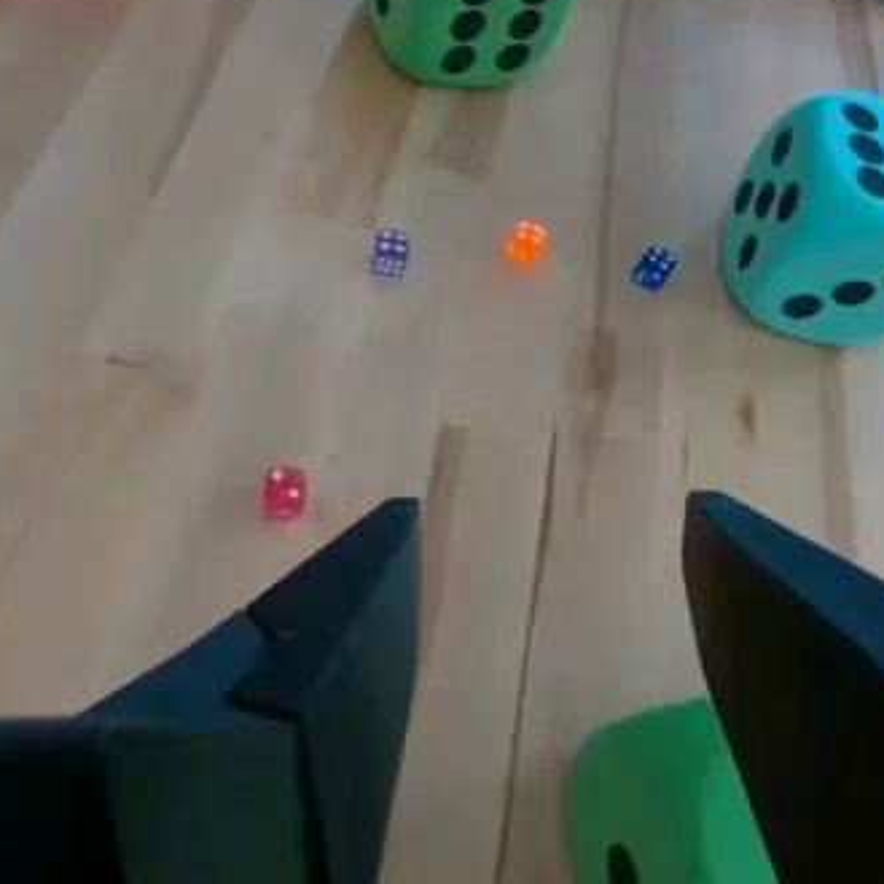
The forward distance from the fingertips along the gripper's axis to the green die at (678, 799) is 68 mm.
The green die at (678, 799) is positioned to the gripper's right.
